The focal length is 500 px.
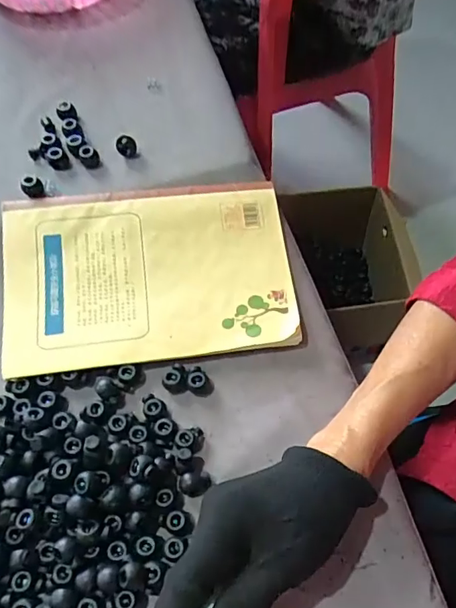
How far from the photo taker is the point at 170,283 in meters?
0.388

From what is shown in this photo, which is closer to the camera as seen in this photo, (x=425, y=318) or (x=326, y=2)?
(x=425, y=318)

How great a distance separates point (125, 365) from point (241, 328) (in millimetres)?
84

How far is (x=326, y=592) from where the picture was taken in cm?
27.5

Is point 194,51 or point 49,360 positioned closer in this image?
point 49,360

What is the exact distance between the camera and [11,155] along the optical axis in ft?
1.513

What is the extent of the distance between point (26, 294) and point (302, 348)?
202 millimetres

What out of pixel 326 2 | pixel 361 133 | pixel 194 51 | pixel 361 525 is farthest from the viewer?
pixel 361 133

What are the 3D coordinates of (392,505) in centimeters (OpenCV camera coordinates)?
(10.6, 13.0, 30.0)

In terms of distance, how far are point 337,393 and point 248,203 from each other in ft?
0.554

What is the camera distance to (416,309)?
13.52 inches

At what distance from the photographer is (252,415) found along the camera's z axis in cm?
33.9

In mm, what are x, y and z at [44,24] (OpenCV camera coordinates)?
(-170, -260, 559)

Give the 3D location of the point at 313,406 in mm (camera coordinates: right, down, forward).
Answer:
(60, 72, 339)

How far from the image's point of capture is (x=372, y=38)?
77.6cm

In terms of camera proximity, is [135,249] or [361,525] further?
[135,249]

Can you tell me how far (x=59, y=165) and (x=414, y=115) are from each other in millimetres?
1080

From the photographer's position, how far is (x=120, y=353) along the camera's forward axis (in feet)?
1.188

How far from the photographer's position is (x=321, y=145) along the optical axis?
1153 millimetres

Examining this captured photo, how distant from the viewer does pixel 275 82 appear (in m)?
0.775

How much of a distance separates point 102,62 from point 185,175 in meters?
0.152

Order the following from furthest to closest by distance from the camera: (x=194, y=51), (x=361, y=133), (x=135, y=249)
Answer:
(x=361, y=133) → (x=194, y=51) → (x=135, y=249)

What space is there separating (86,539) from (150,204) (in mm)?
249
